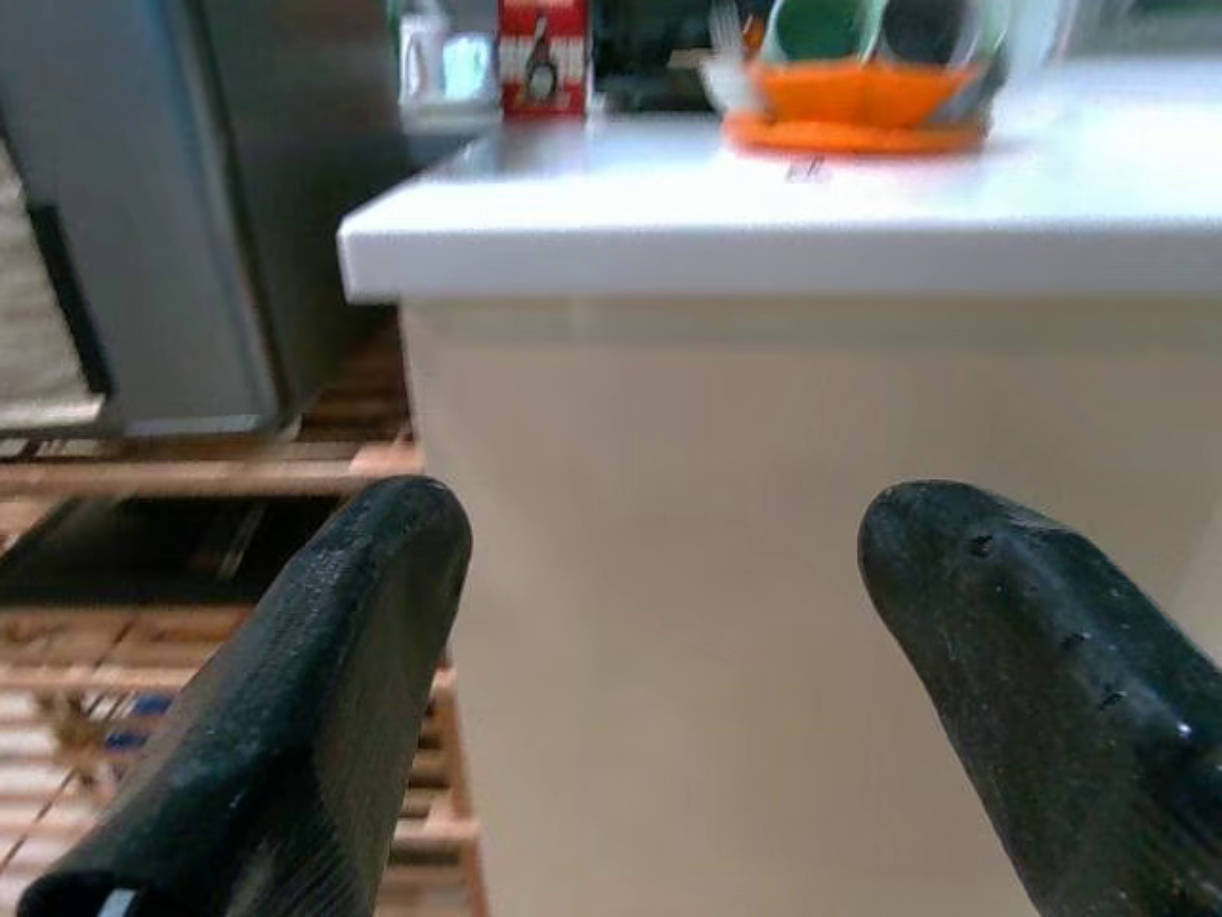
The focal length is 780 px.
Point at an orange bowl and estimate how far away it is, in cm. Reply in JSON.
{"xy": [888, 94], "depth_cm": 51.5}
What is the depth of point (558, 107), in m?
0.958
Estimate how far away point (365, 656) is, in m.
0.067
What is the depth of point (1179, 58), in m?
0.855
